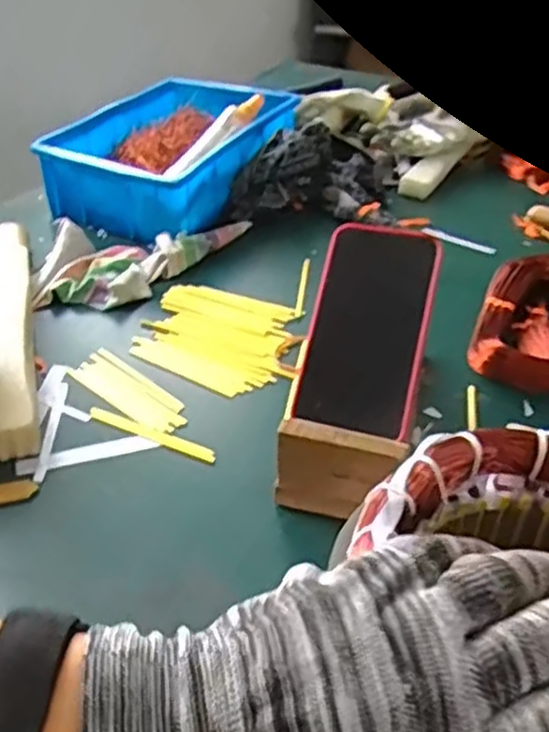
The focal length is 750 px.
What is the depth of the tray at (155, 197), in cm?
90.8
